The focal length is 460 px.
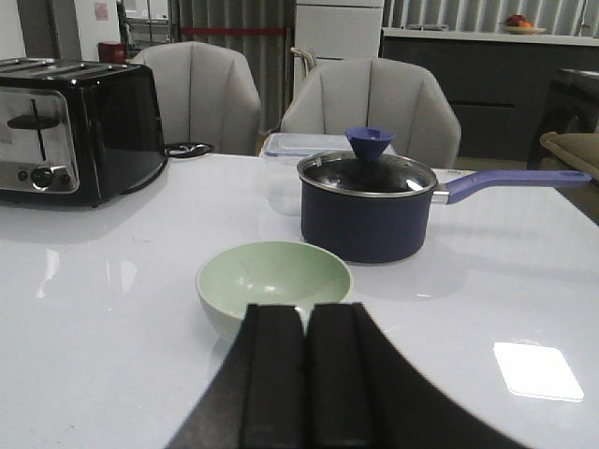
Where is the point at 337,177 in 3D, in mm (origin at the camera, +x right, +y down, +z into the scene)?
(49, -44, 553)

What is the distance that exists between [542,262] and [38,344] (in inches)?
21.84

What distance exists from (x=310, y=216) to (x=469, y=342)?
9.21 inches

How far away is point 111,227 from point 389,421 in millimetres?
595

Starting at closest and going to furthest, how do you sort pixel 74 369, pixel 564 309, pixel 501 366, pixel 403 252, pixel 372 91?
pixel 74 369
pixel 501 366
pixel 564 309
pixel 403 252
pixel 372 91

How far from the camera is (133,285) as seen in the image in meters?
0.49

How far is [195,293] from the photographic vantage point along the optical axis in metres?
0.48

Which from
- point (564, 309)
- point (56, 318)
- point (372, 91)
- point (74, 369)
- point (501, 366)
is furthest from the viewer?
point (372, 91)

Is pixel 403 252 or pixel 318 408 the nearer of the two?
pixel 318 408

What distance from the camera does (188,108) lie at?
1552mm

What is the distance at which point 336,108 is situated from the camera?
1.40 metres

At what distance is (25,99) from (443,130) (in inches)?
40.66

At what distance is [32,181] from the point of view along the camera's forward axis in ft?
2.10

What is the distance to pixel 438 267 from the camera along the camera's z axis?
1.806 feet

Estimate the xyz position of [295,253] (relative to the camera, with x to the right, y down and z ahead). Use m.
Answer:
(-0.001, 0.040, 0.473)

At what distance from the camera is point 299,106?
1.34 m

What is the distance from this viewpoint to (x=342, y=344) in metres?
0.10

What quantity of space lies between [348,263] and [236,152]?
1031 millimetres

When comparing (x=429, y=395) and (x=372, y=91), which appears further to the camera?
(x=372, y=91)

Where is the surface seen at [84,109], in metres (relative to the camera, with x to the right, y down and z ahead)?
(-0.278, -0.137, 0.611)

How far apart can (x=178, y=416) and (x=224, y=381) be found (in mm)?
284

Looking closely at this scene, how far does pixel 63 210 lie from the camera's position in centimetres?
65.3
